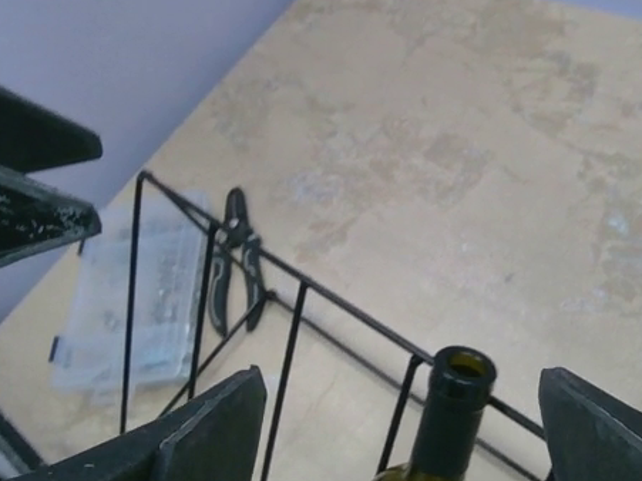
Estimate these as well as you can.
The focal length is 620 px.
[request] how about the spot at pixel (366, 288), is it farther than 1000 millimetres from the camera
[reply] No.
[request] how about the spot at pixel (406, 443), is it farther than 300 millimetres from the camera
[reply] Yes.
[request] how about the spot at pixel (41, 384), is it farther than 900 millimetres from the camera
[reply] No.
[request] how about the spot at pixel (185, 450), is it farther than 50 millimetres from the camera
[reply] Yes.
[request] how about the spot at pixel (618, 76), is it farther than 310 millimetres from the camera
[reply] Yes.
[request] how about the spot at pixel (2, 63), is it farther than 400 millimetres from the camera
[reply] Yes.
